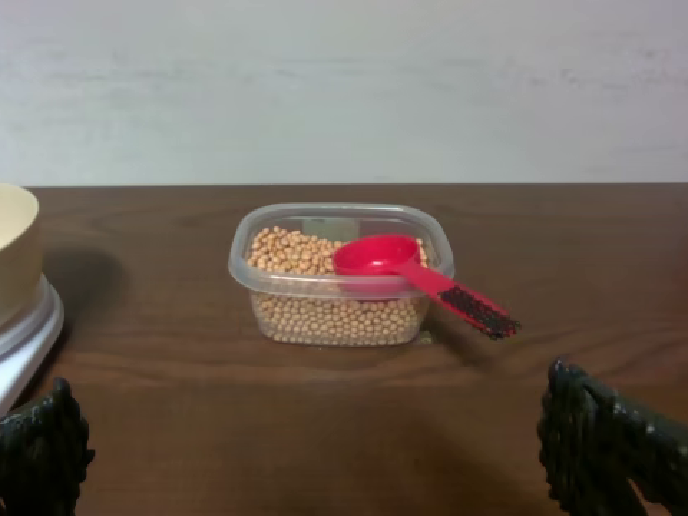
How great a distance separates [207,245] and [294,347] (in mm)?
177

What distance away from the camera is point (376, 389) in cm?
32.0

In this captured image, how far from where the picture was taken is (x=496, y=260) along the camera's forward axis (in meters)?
0.472

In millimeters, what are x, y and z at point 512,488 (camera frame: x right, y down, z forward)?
(92, 127, 265)

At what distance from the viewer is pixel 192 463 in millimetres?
265

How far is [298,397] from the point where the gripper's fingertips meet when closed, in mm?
225

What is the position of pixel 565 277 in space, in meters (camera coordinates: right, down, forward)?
(0.203, 0.018, 0.450)

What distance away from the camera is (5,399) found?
0.876 feet

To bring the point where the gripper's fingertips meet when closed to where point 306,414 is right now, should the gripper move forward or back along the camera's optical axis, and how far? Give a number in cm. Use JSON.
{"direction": "forward", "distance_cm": 20.5}

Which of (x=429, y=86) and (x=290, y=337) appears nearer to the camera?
(x=290, y=337)

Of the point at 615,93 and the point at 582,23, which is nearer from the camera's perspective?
the point at 582,23

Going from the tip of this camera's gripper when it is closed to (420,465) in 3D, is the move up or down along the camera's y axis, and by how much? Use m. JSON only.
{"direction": "down", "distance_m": 0.085}

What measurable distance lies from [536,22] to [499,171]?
17.7 centimetres

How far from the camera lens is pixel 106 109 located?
0.536 metres

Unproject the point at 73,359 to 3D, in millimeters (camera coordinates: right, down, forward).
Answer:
(-200, 75, 326)

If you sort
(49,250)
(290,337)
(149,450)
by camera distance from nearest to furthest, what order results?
(149,450)
(290,337)
(49,250)

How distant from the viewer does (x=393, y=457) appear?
27.6cm

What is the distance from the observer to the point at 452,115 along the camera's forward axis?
585 mm

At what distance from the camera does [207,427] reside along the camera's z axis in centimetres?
28.6

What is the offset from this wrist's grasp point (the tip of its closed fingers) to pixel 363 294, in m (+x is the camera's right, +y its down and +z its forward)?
(0.021, -0.011, 0.210)

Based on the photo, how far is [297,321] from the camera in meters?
0.331

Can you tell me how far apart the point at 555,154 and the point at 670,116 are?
141 millimetres

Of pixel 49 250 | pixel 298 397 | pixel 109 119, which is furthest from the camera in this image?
pixel 109 119

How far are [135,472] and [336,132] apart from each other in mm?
442

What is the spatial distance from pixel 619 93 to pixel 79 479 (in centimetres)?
68.2

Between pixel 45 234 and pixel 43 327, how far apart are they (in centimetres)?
20.4

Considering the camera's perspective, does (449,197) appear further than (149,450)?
Yes
